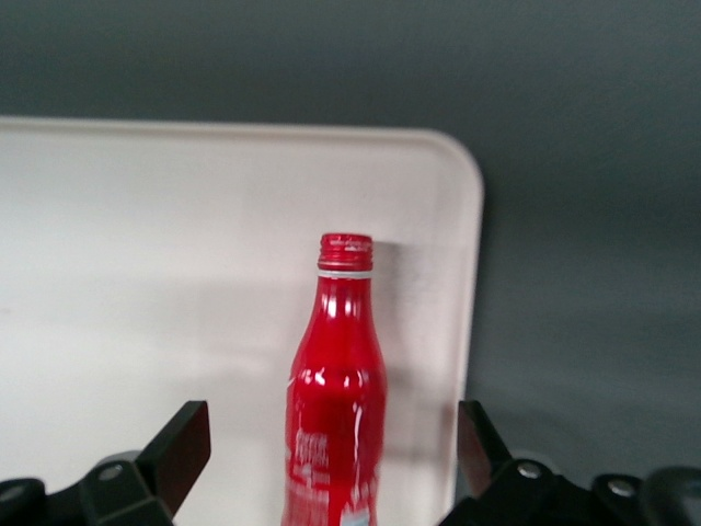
- 3D distance between the spot at column 397, row 434 and the spot at column 587, row 460: 10.6 cm
- foreground pick, the spot at column 587, row 460 vs the spot at column 148, row 415: The spot at column 587, row 460
- Distance (the spot at column 607, row 411, the spot at column 148, row 415): 27.9 cm
